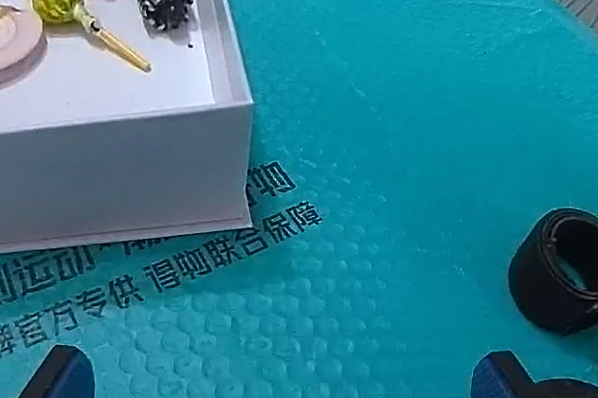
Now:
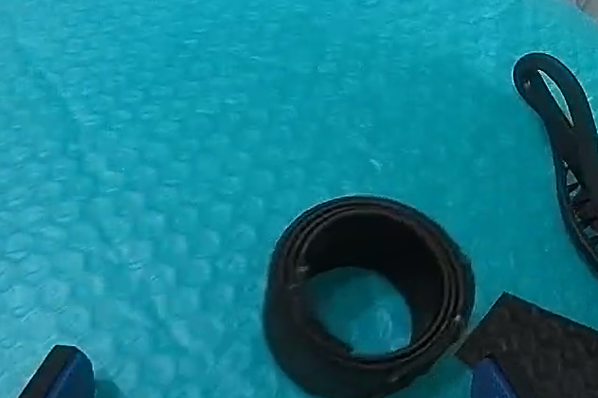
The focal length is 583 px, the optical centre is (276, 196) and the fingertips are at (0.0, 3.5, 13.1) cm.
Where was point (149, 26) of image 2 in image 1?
[419, 77]
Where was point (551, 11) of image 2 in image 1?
out of view
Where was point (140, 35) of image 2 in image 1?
[414, 82]
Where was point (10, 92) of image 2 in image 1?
[331, 95]
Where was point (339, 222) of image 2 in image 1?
[569, 222]
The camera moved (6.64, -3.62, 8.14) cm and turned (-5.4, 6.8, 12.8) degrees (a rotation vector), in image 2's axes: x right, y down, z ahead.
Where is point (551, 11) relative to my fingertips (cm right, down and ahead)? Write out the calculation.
Same point in image 1: out of view, so can't triangulate
Estimated depth ~ 20.0 cm
Right of the camera ~ 10.7 cm
Down from the camera ~ -7.2 cm
From the fingertips = (right, down, depth) - fingertips = (10.7, -7.2, 20.0) - (0.0, 3.5, 13.1) = (10.7, -10.7, 6.9) cm
If I closed now, would that point be between the fingertips? no
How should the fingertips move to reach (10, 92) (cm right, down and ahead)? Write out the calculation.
Same point in image 1: (331, 95)
Lens distortion: too large to triangulate
Estimated depth ~ 17.0 cm
Right of the camera ~ -8.5 cm
Down from the camera ~ -3.3 cm
From the fingertips = (right, down, depth) - fingertips = (-8.5, -3.3, 17.0) - (0.0, 3.5, 13.1) = (-8.5, -6.8, 3.9) cm
If I closed now, would that point be between the fingertips? no
